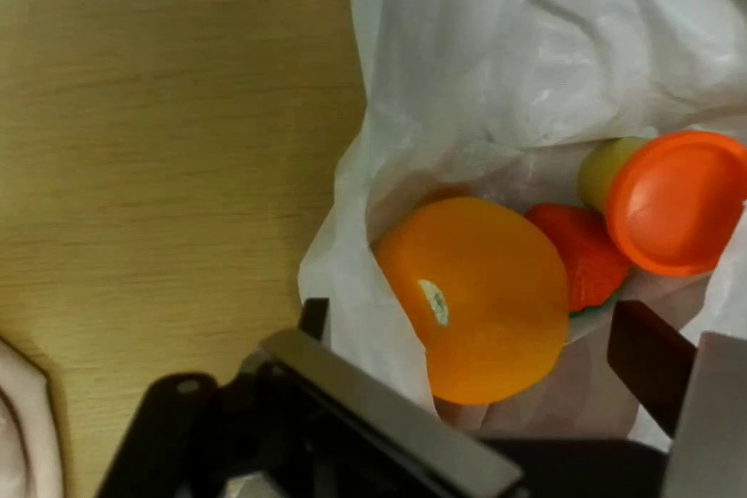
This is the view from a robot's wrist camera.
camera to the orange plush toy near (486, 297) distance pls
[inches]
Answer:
7 inches
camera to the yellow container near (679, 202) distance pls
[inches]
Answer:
7 inches
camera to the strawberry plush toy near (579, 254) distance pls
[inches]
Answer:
8 inches
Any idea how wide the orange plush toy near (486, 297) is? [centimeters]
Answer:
6 centimeters
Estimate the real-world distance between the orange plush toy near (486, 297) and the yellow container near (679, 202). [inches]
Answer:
3 inches
